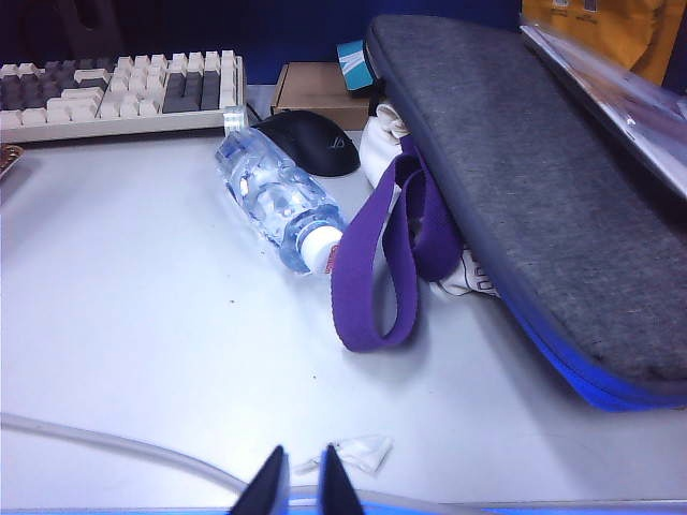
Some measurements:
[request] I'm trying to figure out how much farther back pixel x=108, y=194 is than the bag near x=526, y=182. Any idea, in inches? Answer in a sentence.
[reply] Behind the bag near x=526, y=182, at a greater camera distance, sits pixel x=108, y=194, by 5.6 inches.
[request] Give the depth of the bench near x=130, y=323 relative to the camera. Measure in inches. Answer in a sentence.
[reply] The camera sees the bench near x=130, y=323 at a depth of 12.1 inches.
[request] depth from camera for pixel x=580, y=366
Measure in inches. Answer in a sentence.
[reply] Pixel x=580, y=366 is at a depth of 7.8 inches.
